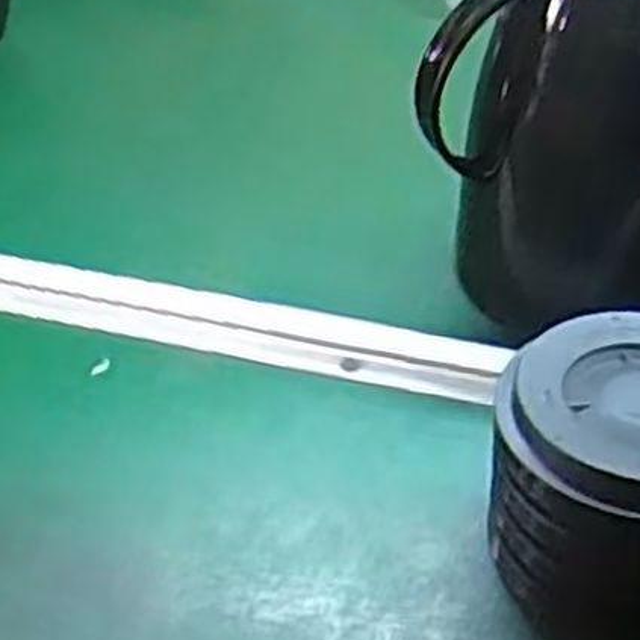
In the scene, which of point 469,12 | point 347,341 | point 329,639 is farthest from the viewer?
point 347,341

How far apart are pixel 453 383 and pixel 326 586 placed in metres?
0.141

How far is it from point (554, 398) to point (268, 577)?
147mm

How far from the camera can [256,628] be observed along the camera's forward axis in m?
0.498

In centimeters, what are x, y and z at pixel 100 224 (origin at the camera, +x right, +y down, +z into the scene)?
(-19.5, -8.5, 105.6)

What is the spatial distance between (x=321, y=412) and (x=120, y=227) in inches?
19.66

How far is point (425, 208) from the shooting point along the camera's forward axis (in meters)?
0.880

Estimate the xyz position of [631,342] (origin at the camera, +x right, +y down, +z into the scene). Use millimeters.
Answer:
(138, 10, 513)

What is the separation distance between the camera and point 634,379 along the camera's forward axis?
499mm

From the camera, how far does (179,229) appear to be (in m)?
1.023

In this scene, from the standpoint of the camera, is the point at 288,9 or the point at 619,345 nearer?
the point at 619,345

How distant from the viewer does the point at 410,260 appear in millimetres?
915

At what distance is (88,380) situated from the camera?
0.611m

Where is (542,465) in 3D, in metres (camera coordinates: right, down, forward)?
(0.088, 0.058, 0.464)

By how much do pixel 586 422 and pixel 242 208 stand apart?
1.801 feet

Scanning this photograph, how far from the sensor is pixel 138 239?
41.15 inches

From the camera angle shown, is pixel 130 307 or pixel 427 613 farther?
pixel 130 307

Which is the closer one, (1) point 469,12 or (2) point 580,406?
(2) point 580,406

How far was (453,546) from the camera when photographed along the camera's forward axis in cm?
52.9

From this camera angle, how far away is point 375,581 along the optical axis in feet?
1.690

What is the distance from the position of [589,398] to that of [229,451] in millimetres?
186

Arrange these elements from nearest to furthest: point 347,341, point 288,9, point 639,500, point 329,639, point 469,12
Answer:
point 639,500, point 329,639, point 469,12, point 347,341, point 288,9

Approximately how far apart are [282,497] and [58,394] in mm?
130
